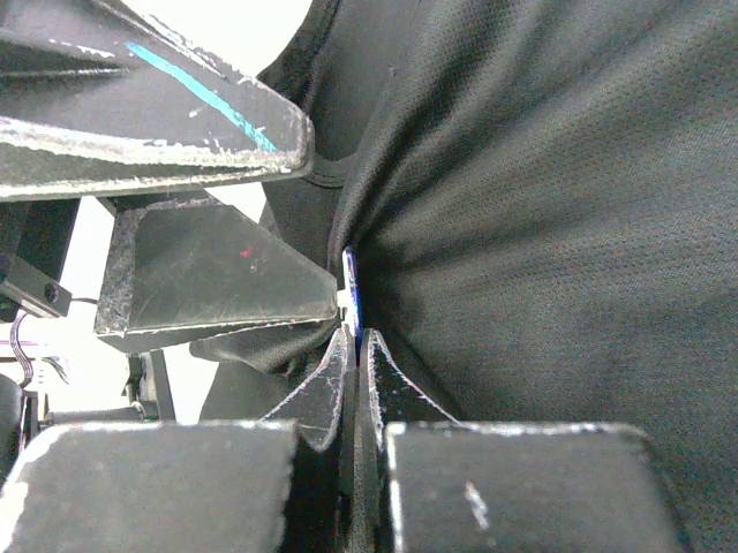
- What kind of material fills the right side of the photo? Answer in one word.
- Fabric
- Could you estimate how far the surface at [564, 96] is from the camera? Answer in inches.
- 4.8 inches
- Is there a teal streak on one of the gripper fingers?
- Yes, one of the dark fingers has a teal streak on it.
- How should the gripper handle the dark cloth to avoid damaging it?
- Grip gently and avoid yanking.
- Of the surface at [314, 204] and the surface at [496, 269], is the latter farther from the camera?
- No
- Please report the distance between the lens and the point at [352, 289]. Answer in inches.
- 6.1 inches
